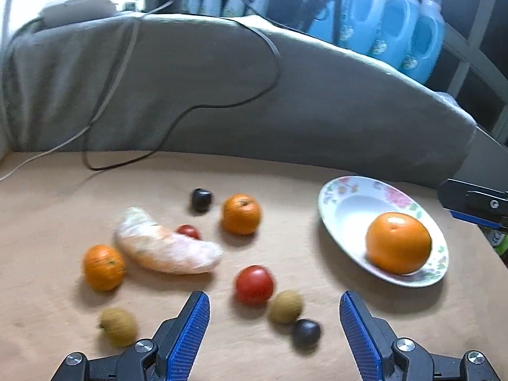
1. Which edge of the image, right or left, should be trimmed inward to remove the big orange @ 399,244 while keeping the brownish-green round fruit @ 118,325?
right
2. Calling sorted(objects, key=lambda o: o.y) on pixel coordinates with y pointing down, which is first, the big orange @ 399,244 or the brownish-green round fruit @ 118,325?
the big orange
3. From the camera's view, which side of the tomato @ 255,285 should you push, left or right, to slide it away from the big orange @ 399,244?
right
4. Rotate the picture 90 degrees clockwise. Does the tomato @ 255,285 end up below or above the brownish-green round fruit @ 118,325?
below
